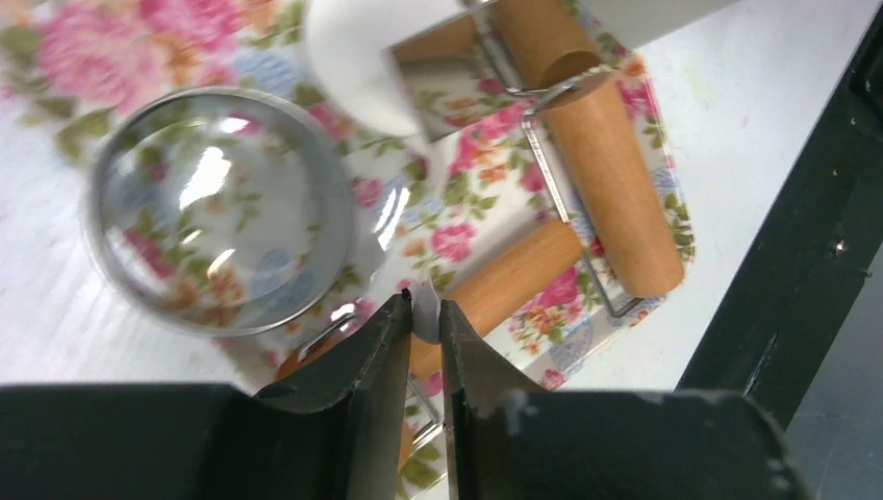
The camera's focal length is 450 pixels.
Question: Is the brown wooden roller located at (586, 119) at a distance of more than 7 centimetres from the gripper's fingertips, in a straight line?
A. Yes B. No
Answer: A. Yes

Question: The floral tray located at (99, 56) is fixed in place; which horizontal direction should the brown wooden roller be shifted to reach it?
A. left B. right
Answer: A. left

Question: Will moving the gripper forward by 3 centimetres overshoot the floral tray located at (99, 56) at the fingertips?
A. No B. Yes
Answer: A. No

